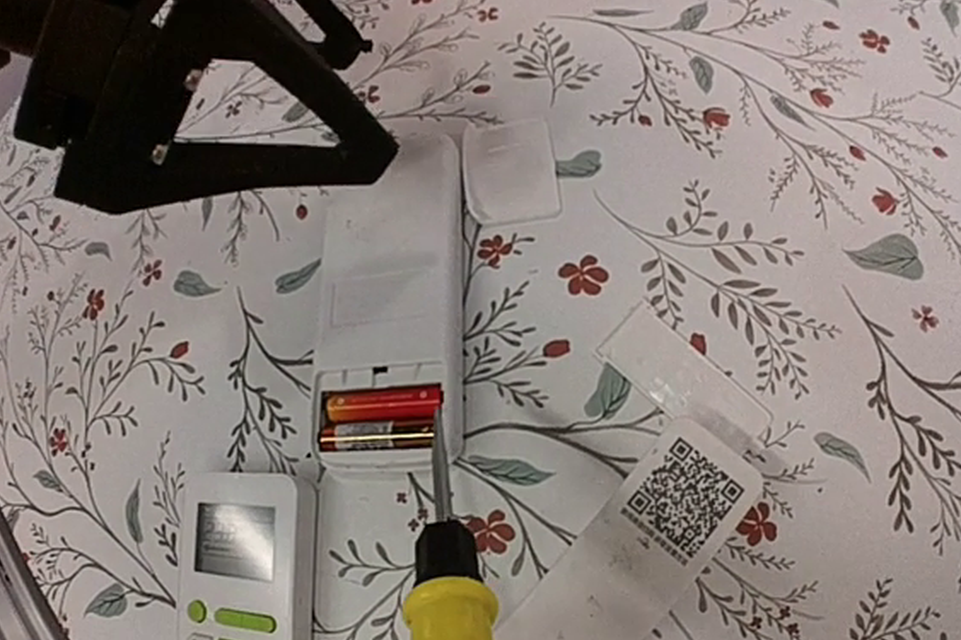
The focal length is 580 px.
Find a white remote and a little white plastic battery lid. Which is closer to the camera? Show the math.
White remote: pixel (248, 524), depth ≈ 19.9 cm
Little white plastic battery lid: pixel (509, 169), depth ≈ 22.0 cm
Compare the depths: 19.9 < 22.0
Closer to the camera: white remote
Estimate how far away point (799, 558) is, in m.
0.159
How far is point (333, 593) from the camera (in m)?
0.200
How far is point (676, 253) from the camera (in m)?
0.196
